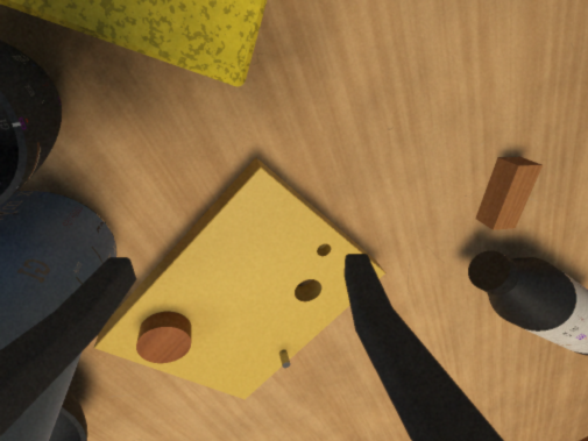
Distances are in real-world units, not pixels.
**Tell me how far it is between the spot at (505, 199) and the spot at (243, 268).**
18.2 cm

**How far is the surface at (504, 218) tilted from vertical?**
89°

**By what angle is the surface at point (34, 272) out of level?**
90°

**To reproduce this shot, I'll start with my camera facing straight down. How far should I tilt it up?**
32°

